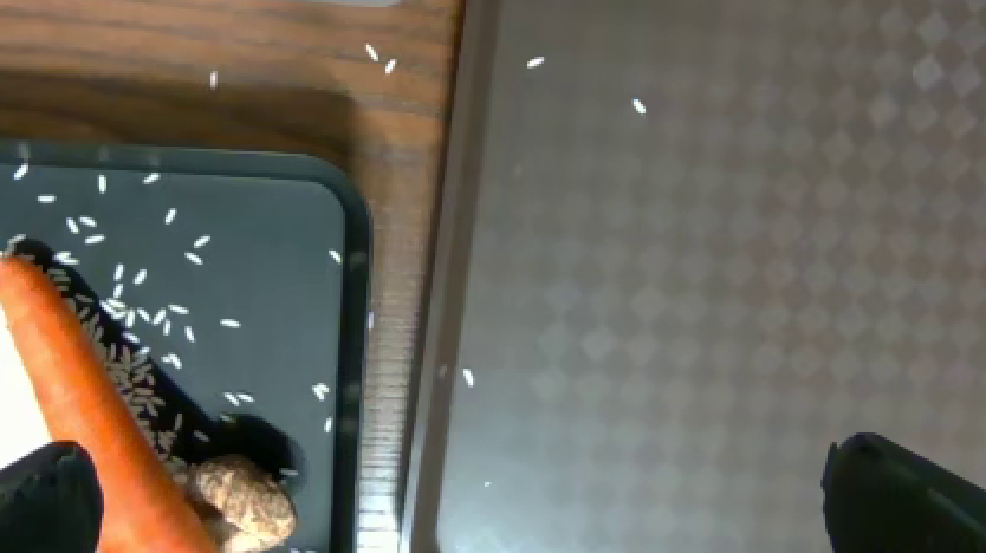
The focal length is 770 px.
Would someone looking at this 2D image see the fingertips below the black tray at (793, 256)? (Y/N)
Y.
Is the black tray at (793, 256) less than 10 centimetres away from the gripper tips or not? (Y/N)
N
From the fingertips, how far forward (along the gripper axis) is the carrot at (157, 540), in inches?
Estimated 3.9 inches.
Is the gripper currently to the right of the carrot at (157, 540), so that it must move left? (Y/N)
Y
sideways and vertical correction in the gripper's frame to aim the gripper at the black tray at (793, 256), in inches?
Shift 5.3 inches right and 3.3 inches down.
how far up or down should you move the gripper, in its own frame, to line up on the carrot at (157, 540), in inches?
Move 5.1 inches down.
